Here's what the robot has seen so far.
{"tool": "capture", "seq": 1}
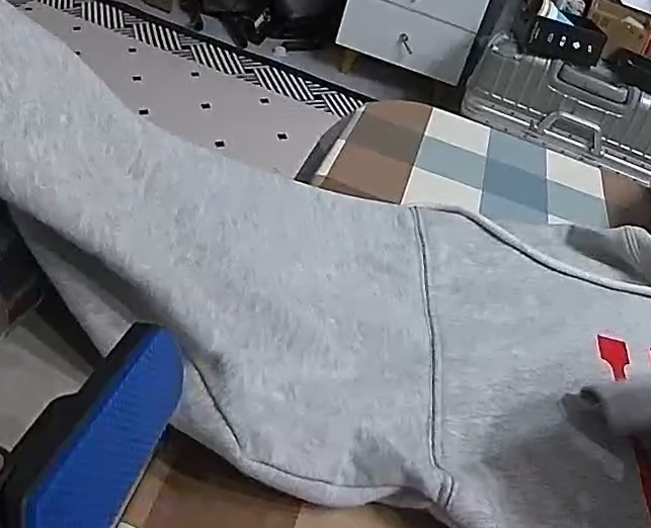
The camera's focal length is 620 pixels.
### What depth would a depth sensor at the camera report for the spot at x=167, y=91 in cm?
About 128.8 centimeters

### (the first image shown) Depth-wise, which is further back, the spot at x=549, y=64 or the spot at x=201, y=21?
The spot at x=201, y=21

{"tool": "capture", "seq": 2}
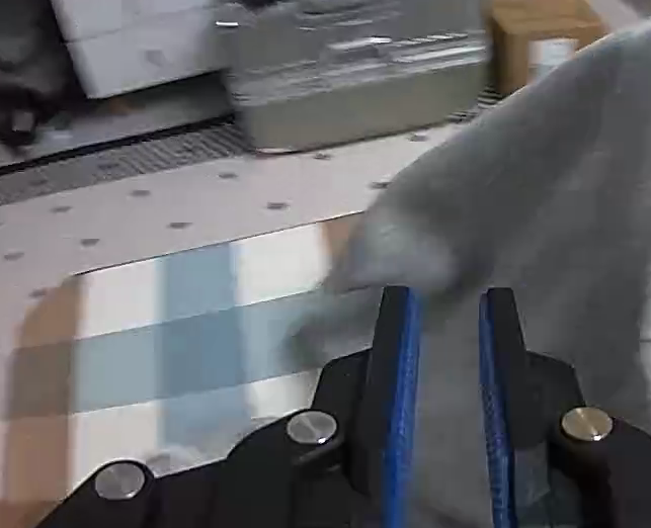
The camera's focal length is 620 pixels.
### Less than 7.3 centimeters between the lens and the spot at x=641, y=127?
No

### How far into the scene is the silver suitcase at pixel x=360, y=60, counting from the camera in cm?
About 112.9 centimeters

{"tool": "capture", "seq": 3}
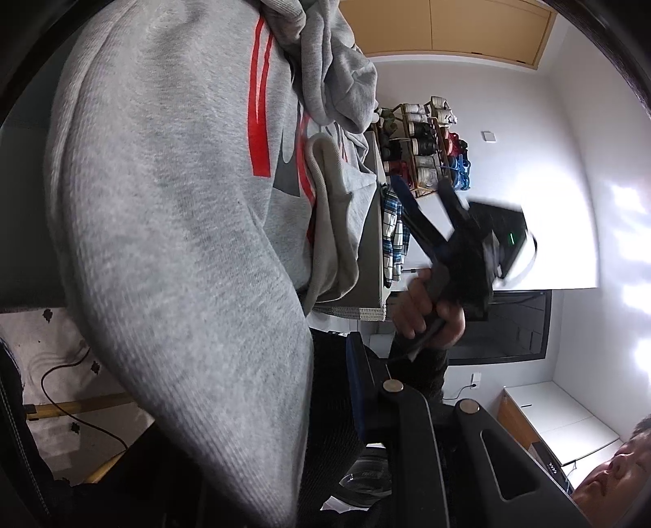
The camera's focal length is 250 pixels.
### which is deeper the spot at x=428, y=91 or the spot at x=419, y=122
The spot at x=428, y=91

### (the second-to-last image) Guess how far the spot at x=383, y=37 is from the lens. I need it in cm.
About 109.9 centimeters

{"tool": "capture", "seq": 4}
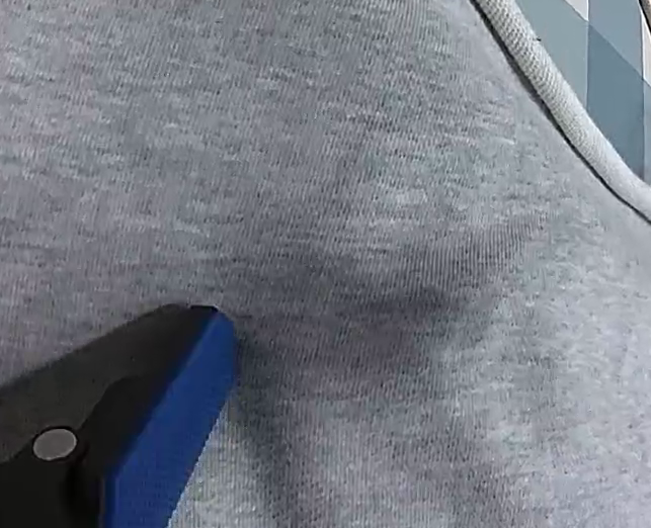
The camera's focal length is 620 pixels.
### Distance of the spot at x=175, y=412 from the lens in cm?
About 9.3 centimeters

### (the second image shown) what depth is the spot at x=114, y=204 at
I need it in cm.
About 116.3 centimeters

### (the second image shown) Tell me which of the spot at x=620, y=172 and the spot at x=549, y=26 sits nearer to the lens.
The spot at x=620, y=172

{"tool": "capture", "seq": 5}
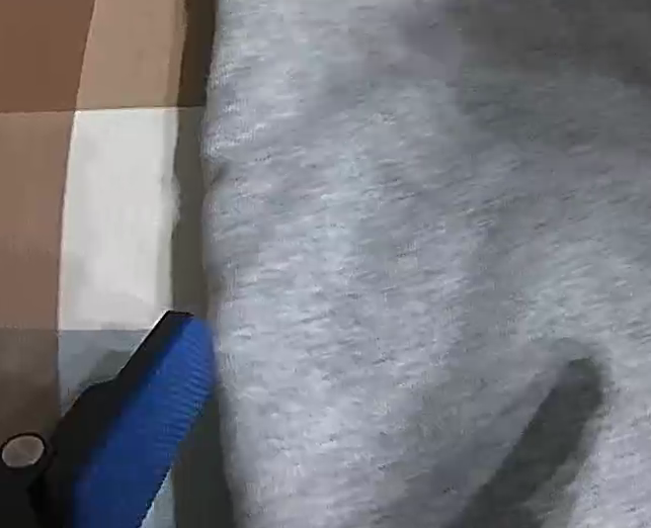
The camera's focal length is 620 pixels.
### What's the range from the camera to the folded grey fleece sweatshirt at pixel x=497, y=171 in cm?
About 12.9 centimeters

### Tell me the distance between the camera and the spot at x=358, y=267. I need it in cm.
About 12.4 centimeters

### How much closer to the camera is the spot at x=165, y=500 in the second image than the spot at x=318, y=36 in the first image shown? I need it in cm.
143.8 centimeters

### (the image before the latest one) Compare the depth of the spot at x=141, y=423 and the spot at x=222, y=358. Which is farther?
The spot at x=222, y=358

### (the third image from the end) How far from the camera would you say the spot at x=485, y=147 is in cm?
About 134.4 centimeters

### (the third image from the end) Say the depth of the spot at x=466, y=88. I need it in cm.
About 133.5 centimeters

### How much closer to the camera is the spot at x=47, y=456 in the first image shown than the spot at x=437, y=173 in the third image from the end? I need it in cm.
119.1 centimeters

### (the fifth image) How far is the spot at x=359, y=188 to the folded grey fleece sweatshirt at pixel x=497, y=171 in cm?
About 3.0 centimeters

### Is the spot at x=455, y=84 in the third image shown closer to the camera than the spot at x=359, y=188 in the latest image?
No

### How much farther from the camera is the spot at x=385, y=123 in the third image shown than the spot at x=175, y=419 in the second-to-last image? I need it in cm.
128.4 centimeters

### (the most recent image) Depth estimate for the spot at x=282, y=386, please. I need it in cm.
About 11.5 centimeters

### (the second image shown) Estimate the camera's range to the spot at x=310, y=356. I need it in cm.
About 30.9 centimeters

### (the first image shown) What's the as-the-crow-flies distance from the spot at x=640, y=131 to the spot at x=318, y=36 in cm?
About 83.8 centimeters

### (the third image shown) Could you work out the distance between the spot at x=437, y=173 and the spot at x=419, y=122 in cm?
About 36.0 centimeters

